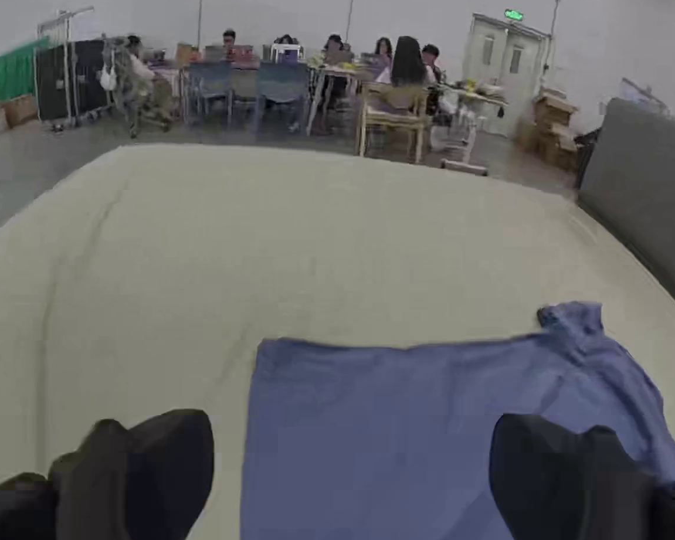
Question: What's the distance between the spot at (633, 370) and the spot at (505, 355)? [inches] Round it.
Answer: Approximately 11 in.

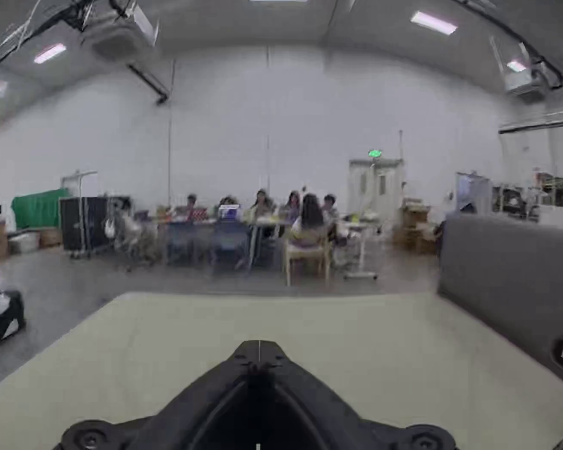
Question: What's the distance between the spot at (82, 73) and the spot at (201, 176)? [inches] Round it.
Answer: Approximately 222 in.

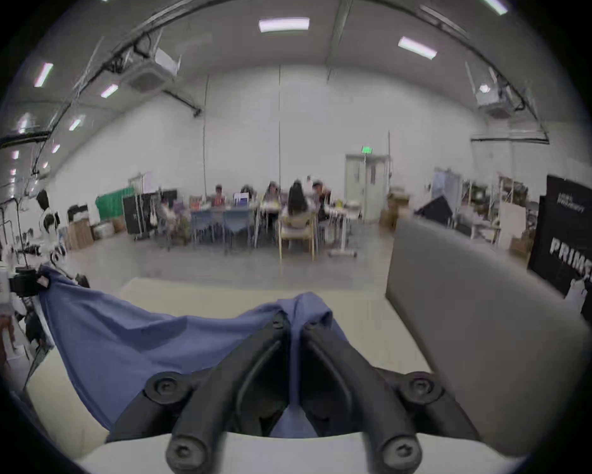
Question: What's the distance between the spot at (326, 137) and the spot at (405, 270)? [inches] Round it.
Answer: Approximately 219 in.

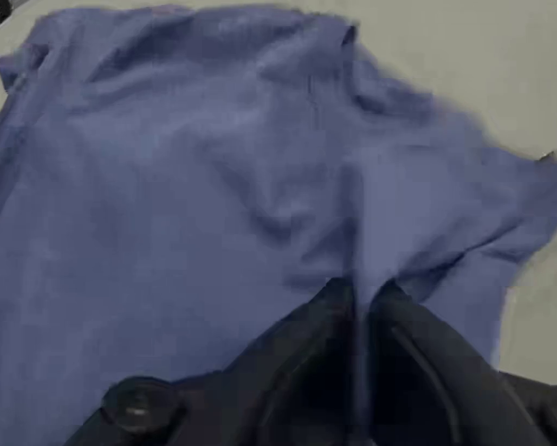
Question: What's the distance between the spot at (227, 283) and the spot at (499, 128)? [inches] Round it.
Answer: Approximately 8 in.

